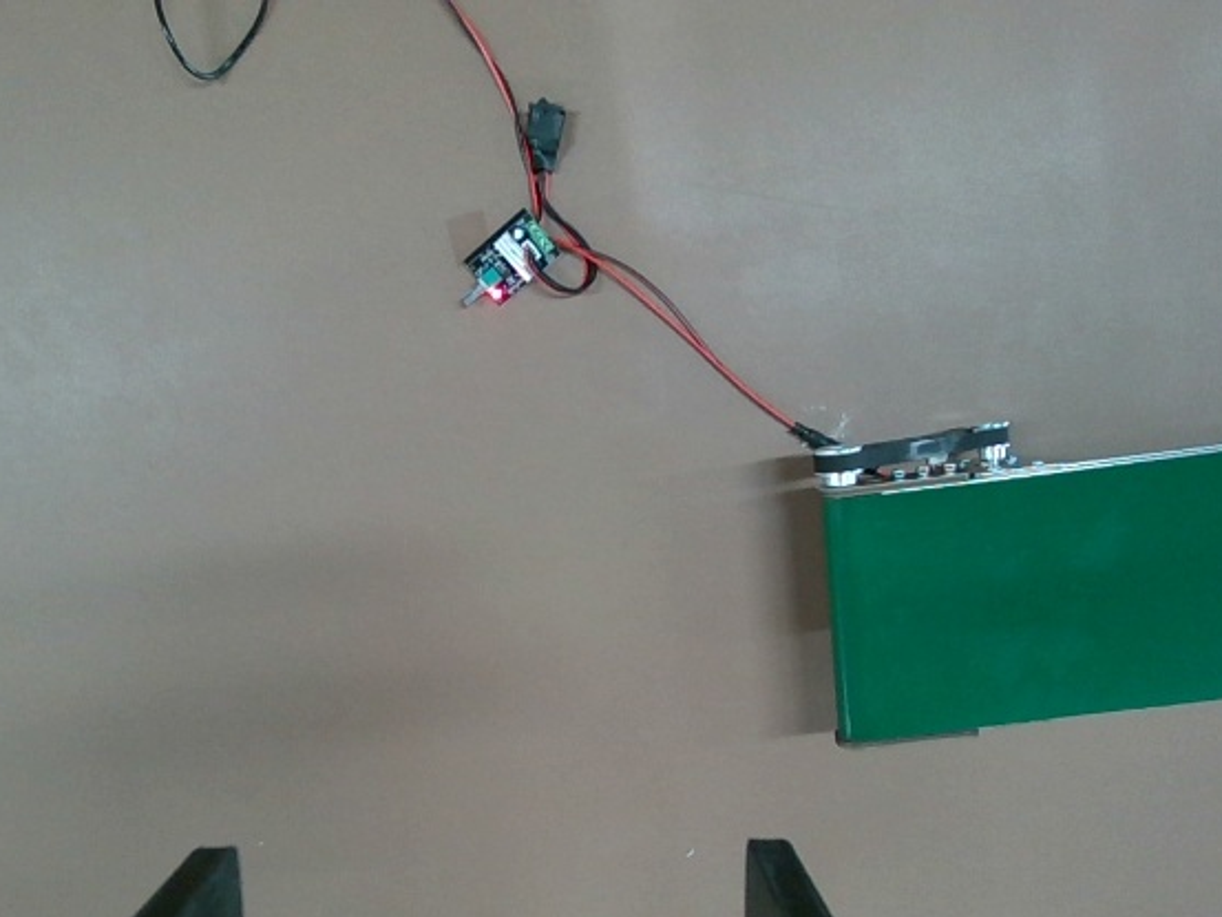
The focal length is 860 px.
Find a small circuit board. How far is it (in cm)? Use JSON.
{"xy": [518, 248], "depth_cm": 51.2}
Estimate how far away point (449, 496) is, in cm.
55.4
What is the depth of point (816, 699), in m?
0.575
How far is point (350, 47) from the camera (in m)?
0.504
